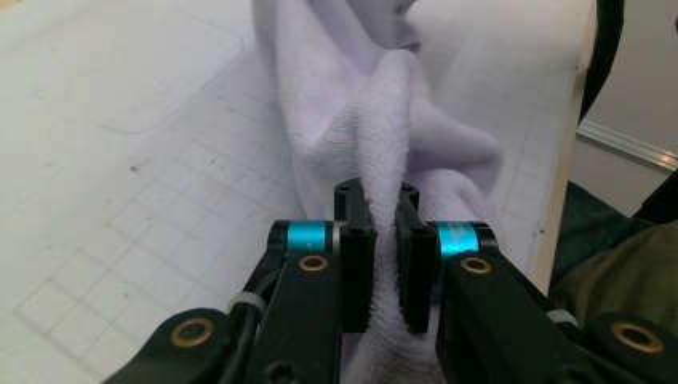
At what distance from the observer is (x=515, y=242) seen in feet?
0.725

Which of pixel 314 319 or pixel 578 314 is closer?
pixel 314 319

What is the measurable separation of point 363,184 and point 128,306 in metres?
0.152

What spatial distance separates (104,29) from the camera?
0.320 meters

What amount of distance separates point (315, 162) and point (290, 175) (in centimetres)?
9.0

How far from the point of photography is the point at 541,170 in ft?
0.839

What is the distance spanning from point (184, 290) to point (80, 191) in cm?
10.3

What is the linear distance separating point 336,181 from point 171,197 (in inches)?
5.11

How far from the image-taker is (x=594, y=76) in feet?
1.070

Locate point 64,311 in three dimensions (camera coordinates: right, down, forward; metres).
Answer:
(-0.145, 0.063, 0.182)

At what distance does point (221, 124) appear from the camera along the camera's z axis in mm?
263

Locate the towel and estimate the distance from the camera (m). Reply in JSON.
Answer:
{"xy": [384, 160], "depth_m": 0.120}

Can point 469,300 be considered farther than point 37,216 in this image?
No

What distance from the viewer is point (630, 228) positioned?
0.339 meters

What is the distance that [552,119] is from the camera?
0.941 ft

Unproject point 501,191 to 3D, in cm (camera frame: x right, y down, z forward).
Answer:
(11.4, -0.1, 24.3)

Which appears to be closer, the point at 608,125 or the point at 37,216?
the point at 37,216

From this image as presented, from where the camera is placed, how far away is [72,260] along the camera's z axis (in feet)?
0.649
